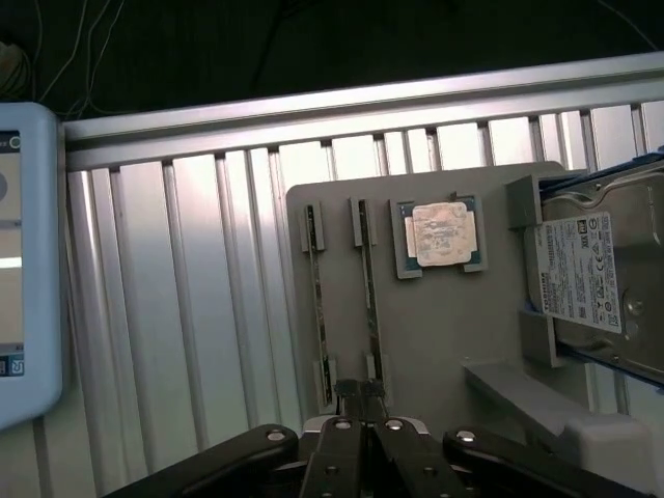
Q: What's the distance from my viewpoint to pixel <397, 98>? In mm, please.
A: 307mm
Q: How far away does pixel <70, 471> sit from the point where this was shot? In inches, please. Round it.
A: 12in
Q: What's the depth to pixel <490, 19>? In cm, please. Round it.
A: 114cm
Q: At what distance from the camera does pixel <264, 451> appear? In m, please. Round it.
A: 0.09m
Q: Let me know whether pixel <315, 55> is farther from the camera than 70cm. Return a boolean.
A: true
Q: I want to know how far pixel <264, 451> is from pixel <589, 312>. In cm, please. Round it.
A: 21cm
